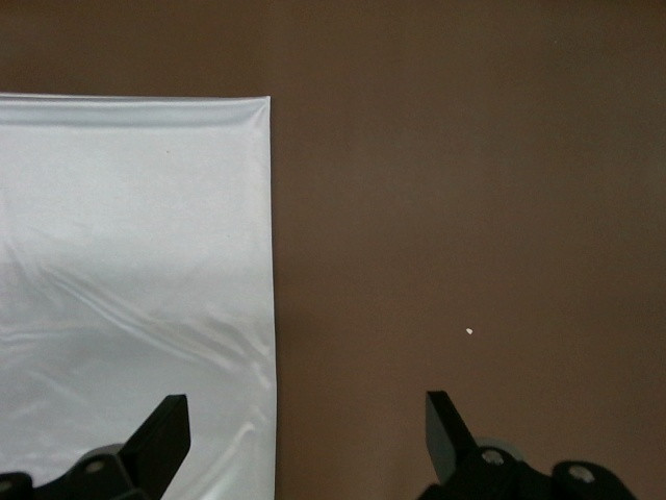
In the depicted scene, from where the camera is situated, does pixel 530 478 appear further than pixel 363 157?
No

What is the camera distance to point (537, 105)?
0.569 meters

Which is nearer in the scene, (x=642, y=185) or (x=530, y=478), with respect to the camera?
(x=530, y=478)

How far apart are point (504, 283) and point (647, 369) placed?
25.2 centimetres

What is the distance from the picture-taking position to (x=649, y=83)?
57.1 cm

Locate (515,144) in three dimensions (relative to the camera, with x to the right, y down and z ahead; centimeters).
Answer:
(25.6, -15.3, 57.1)

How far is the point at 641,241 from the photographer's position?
0.580 meters

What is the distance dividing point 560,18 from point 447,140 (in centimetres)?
23.5

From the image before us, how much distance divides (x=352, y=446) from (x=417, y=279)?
262mm

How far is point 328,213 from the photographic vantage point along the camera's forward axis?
56.9cm

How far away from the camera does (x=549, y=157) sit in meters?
0.574

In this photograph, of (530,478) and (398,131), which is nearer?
(530,478)

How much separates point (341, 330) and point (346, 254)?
0.357 ft

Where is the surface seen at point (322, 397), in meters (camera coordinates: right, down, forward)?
(-0.020, 0.211, 0.581)

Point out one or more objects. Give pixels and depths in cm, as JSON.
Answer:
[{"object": "bare table", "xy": [468, 208], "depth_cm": 57.3}]

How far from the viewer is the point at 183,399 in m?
0.147

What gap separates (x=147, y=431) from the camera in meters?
0.121

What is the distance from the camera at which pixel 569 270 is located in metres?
0.577
